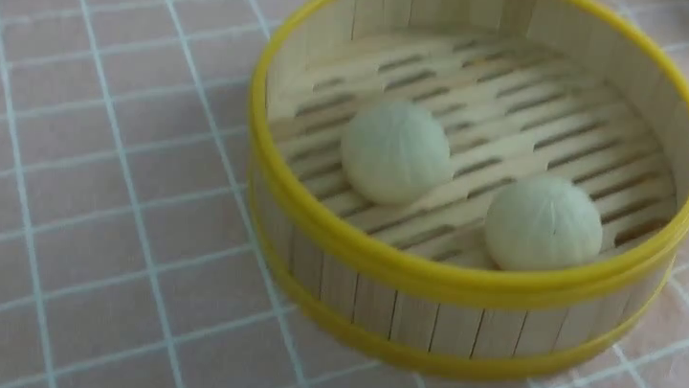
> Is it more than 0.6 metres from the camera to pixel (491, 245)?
nope
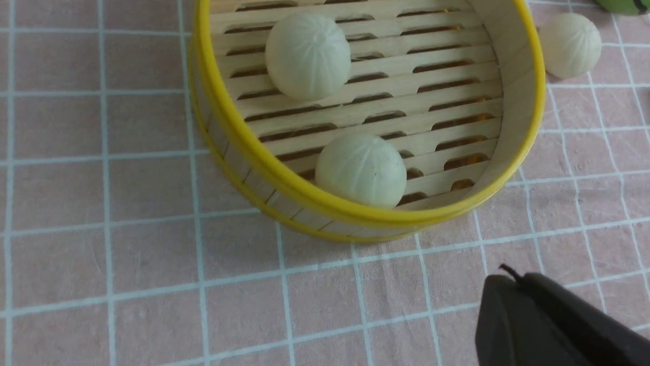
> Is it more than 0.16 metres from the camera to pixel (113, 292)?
yep
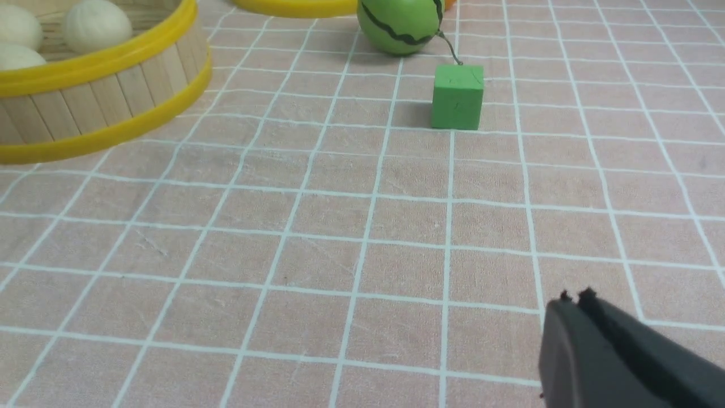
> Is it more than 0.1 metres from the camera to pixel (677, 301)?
yep
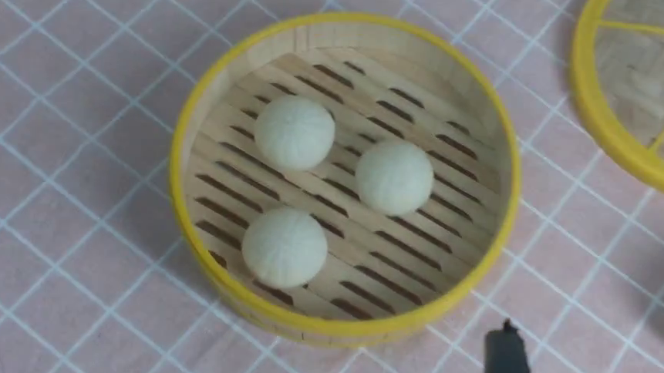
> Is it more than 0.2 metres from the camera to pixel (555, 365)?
yep
